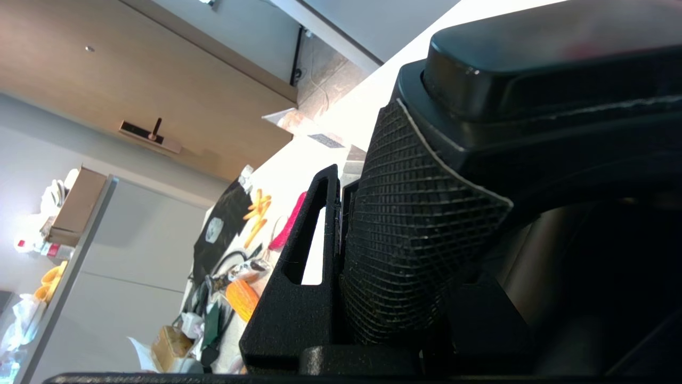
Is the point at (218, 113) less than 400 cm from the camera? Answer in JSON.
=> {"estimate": true}
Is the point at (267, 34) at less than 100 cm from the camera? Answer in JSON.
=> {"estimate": false}
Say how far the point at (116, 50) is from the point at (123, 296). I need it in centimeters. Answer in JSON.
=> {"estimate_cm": 157}
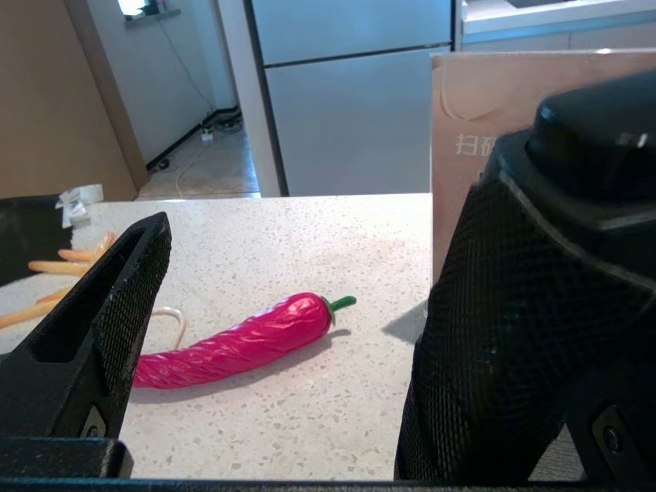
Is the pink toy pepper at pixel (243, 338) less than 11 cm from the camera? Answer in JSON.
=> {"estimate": false}
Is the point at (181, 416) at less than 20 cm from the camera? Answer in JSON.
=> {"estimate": false}
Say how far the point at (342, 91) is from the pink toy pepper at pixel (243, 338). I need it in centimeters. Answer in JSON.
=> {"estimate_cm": 145}
